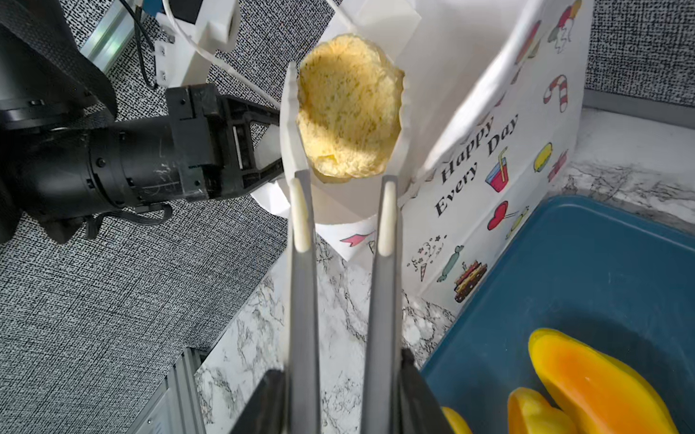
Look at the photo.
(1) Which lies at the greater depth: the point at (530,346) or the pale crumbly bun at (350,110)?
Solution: the point at (530,346)
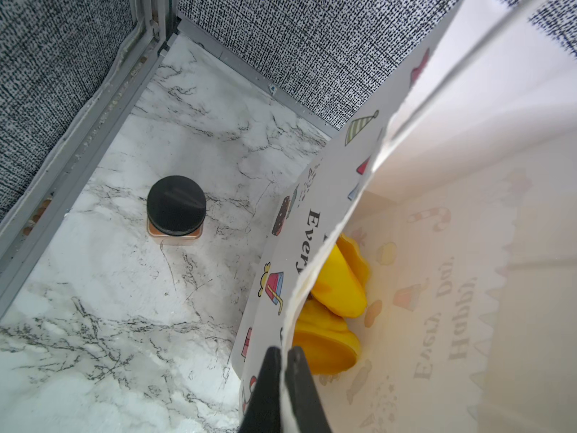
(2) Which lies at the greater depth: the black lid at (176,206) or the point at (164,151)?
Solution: the point at (164,151)
